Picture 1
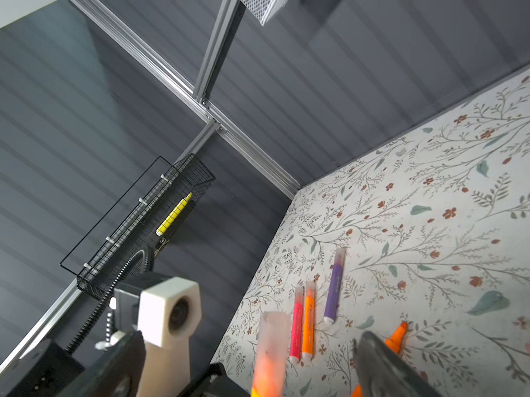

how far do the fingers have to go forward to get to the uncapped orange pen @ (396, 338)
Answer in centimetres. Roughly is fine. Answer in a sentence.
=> Counting only the direction the gripper points, the uncapped orange pen @ (396, 338) is ahead of the jaw tips by 12 cm.
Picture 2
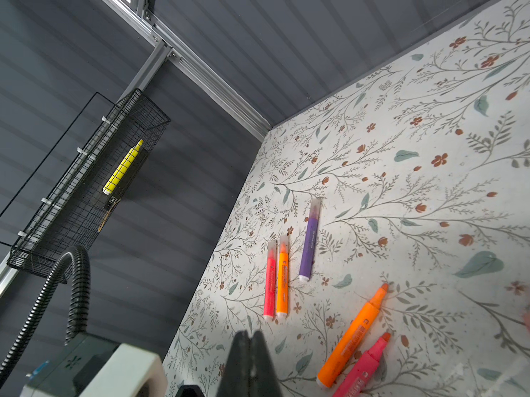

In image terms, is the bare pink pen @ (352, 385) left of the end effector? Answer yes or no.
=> no
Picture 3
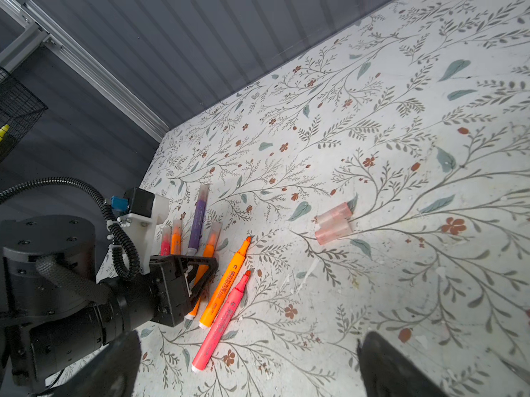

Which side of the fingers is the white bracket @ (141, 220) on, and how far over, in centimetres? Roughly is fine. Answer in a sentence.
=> The lateral move that lines the hand up with the white bracket @ (141, 220) is 13 cm to the left.
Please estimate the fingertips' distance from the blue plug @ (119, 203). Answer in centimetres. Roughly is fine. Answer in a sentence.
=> Distance from the claw tips to the blue plug @ (119, 203) is estimated at 23 cm.
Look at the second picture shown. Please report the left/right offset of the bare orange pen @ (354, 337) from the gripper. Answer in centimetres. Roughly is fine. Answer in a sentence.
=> The side-to-side move that centers the gripper on the bare orange pen @ (354, 337) is 10 cm to the right.
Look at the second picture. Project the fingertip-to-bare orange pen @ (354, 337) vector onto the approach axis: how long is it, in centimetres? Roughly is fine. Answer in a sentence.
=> Ignoring sideways offset, the bare orange pen @ (354, 337) is ahead of the fingertips along the gripper's pointing direction by 11 cm.
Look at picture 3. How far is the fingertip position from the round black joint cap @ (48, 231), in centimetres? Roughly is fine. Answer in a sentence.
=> The straight-line distance between the gripper tips and the round black joint cap @ (48, 231) is 19 cm.
